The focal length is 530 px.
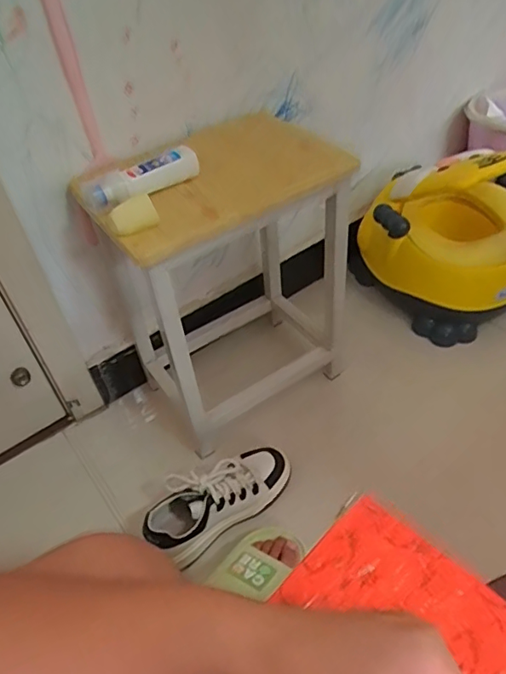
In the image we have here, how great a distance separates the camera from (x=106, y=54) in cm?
62.5

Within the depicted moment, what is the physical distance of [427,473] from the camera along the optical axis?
3.447 ft

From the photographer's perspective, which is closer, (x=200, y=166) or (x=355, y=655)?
(x=355, y=655)

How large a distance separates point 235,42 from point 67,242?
39.0 cm

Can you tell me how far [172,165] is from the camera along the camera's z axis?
2.162 ft

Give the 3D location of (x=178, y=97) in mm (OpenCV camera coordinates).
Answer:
(-108, -348, 767)

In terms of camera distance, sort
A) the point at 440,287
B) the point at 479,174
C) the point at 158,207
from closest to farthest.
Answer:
1. the point at 158,207
2. the point at 479,174
3. the point at 440,287

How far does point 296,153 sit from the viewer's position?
2.301ft

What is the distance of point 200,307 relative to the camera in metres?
1.017

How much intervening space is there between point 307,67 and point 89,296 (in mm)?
526

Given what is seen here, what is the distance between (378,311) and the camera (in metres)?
1.038

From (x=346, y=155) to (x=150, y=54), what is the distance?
291mm

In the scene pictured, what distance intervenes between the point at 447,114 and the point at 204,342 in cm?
73.9

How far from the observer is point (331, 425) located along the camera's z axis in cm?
102.1

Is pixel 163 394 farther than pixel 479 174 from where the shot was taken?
Yes

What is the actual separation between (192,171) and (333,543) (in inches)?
19.91

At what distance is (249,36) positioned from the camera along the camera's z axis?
2.585ft

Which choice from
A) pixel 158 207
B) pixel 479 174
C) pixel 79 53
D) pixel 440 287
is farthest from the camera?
pixel 440 287

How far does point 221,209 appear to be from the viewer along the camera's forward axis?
64.0 cm

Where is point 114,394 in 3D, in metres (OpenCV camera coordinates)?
(-0.264, 0.110, 1.008)

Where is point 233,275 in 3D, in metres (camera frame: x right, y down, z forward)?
(-0.038, -0.121, 1.036)

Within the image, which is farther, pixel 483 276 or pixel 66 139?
pixel 483 276

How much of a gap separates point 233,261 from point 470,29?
69.5 cm
